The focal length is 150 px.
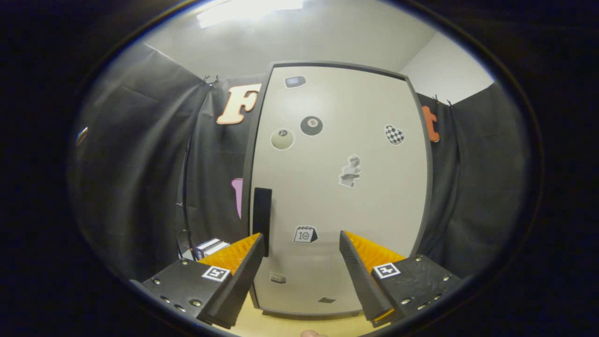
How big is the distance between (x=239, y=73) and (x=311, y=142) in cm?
103.8

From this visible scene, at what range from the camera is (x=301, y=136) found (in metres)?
0.223

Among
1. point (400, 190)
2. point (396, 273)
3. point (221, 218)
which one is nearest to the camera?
point (396, 273)

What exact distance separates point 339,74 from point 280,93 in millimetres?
124

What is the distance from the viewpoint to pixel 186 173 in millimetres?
675

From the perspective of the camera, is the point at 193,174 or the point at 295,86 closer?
the point at 295,86

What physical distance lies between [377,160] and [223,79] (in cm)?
109.3

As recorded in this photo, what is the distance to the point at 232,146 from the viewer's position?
0.691 m

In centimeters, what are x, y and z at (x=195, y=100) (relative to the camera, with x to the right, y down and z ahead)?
(-65.1, -51.6, 65.0)

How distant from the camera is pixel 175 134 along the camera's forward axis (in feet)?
1.923

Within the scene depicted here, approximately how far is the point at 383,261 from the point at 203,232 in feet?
2.923

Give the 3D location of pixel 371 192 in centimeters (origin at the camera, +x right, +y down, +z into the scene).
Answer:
(10.1, 3.0, 20.8)

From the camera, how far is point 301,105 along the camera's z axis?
0.749 ft

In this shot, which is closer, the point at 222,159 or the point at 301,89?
the point at 301,89

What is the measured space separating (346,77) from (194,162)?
0.816m

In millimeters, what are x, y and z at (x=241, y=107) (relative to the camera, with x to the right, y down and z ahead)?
(-314, -397, 675)

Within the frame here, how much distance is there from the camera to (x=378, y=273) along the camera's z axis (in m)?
0.068

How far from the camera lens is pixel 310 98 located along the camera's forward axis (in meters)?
0.229

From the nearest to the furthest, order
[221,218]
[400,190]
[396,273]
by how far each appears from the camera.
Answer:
[396,273], [400,190], [221,218]

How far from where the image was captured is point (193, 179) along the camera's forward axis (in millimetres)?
674

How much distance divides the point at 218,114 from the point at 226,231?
0.736m

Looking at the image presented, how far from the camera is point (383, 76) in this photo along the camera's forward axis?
8.81 inches
